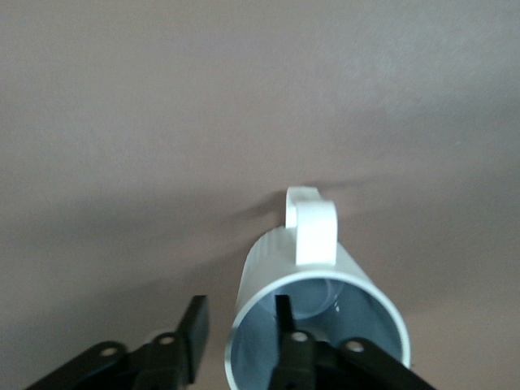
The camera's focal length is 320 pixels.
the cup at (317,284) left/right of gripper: Right.
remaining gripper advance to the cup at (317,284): 1.9 in.
